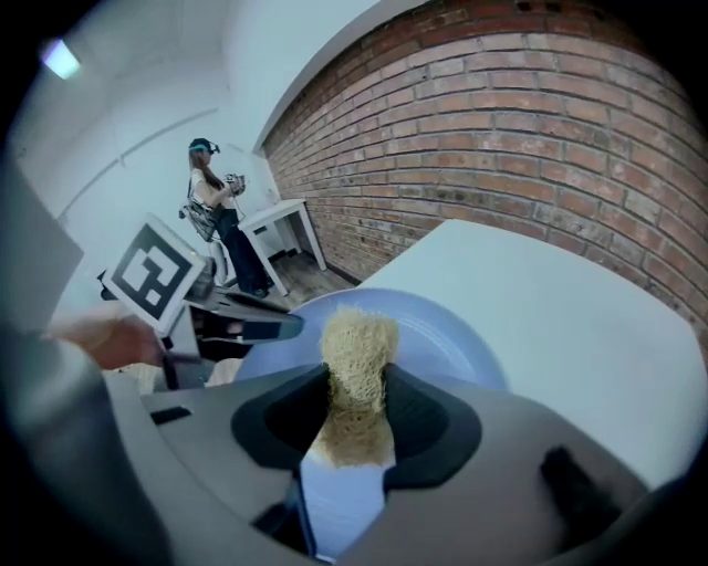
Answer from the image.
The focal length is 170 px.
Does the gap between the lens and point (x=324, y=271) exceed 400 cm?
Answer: No.
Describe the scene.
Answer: A gripper with dark jaws holds a tan, fibrous object over a round bluish plate on a white table. Another device with a square black-and-white marker is at the left, with a hand near it. In the background, a person wearing headgear stands by a white table, near a brick wall.
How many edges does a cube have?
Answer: A cube has 12 edges.
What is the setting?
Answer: It's an indoor room with white walls, a brick wall and white tables.
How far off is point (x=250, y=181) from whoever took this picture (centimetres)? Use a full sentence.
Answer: From where the picture was taken, point (x=250, y=181) is about 166.7 cm away.
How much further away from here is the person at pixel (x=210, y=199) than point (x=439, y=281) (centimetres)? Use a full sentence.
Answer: Behind point (x=439, y=281), at a greater camera distance, sits the person at pixel (x=210, y=199), by 77.9 cm.
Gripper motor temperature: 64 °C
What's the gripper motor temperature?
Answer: The gripper motor temperature is 64 °C.
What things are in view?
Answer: I can see a gripper holding a tan, fibrous object, a round bluish plate, a second device with a black-and-white marker, a hand, a standing person and white tables.
